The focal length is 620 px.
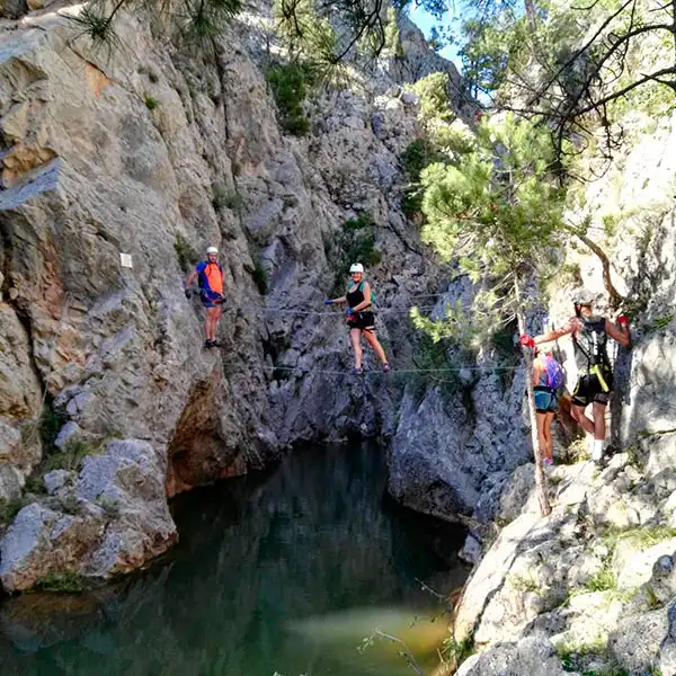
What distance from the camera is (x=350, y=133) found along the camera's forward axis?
2811 cm

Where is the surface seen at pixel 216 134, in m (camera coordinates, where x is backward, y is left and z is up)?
(-18.17, 3.53, 5.92)

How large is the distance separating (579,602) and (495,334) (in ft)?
24.2

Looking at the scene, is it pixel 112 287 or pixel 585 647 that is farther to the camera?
pixel 112 287

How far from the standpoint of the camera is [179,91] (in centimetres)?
1636

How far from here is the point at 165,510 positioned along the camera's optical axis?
10.3m

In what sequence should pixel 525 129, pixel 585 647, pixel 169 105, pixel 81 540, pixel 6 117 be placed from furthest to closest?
1. pixel 169 105
2. pixel 6 117
3. pixel 81 540
4. pixel 525 129
5. pixel 585 647

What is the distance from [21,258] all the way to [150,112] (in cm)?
560

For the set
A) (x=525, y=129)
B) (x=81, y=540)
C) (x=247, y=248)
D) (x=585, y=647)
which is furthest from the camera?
(x=247, y=248)

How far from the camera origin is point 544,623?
545 centimetres

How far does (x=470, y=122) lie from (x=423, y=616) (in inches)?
1183

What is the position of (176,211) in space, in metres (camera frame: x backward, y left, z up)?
(-13.95, 3.61, 2.83)

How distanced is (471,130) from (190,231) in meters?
20.1

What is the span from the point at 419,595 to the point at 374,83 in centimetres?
2762

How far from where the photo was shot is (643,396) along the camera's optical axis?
7.10 meters

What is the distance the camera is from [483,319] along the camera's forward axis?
9.06 m

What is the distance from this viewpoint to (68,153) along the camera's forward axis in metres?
11.2

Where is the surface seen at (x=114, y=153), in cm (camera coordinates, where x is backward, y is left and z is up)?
(-1227, 440, 362)

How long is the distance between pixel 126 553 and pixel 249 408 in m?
8.12

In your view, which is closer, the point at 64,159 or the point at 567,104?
the point at 567,104

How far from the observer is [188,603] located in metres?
8.84

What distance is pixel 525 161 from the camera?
24.6ft
